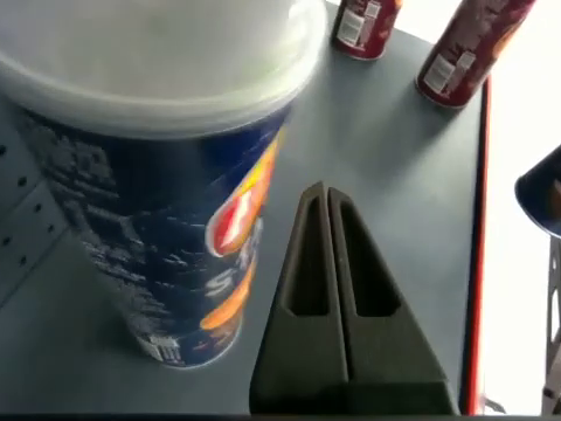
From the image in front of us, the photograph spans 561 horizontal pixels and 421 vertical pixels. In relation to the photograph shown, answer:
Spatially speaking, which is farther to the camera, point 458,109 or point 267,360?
point 458,109

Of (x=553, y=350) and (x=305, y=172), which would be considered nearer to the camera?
(x=305, y=172)

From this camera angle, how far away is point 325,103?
388 millimetres

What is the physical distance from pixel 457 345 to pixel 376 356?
22.6 centimetres

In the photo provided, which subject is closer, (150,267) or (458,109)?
(150,267)

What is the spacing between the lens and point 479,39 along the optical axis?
353 mm

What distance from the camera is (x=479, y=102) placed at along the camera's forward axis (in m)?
0.427

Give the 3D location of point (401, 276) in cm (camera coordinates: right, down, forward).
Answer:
(9.0, 4.9, 28.0)

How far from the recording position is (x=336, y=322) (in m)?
0.071

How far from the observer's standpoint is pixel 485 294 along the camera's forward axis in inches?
11.03

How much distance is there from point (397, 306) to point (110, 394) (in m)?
0.205

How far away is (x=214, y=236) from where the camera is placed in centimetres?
12.1

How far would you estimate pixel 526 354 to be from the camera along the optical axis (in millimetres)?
474

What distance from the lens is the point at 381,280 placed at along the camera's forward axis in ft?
0.261

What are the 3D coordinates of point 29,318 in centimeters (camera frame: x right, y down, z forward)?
(-14.9, 6.5, 23.5)

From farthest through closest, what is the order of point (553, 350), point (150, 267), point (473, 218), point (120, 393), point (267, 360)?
1. point (553, 350)
2. point (473, 218)
3. point (120, 393)
4. point (150, 267)
5. point (267, 360)

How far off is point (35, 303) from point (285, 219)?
6.76 inches

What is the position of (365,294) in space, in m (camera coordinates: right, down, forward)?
(0.018, 0.018, 0.080)

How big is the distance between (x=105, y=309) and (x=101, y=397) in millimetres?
51

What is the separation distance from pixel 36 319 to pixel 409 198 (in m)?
0.283

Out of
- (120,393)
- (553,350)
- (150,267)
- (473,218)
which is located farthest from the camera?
(553,350)

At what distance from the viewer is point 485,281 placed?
0.287 meters

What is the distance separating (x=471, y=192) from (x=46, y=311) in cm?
33.8
